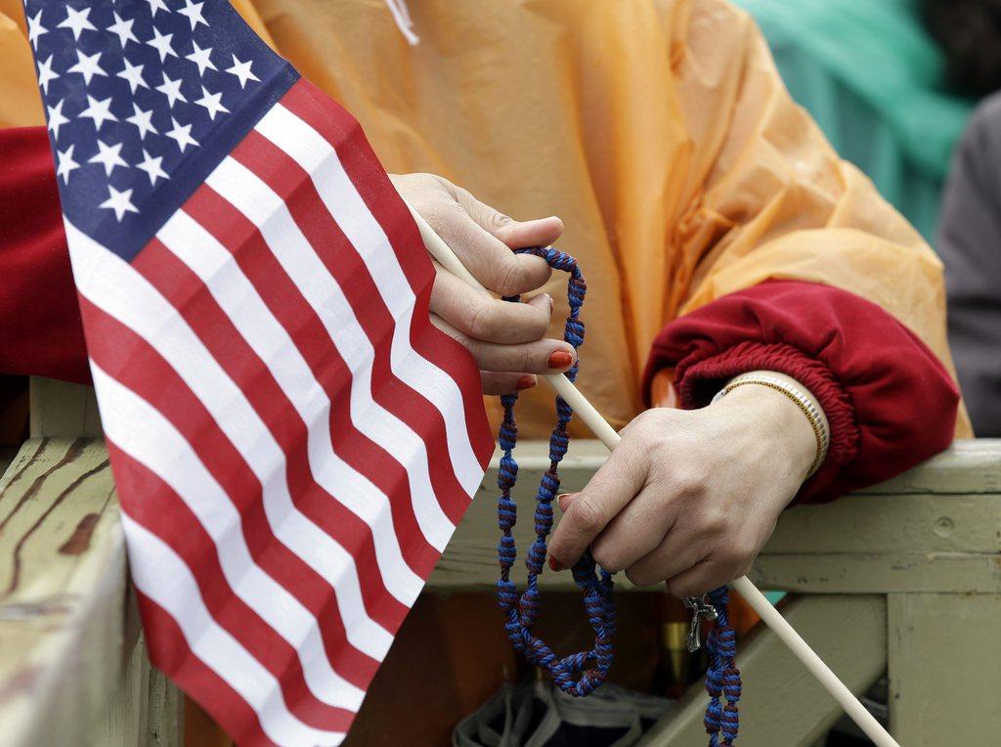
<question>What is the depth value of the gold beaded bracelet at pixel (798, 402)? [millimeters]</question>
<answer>Roughly 1030 millimeters.</answer>
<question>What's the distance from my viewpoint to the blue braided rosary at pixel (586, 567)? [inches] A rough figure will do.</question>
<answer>39 inches, roughly.</answer>
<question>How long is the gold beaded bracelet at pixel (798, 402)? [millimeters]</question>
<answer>Looks like 60 millimeters.</answer>
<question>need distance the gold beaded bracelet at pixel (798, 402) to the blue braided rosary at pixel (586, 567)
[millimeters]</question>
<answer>153 millimeters</answer>
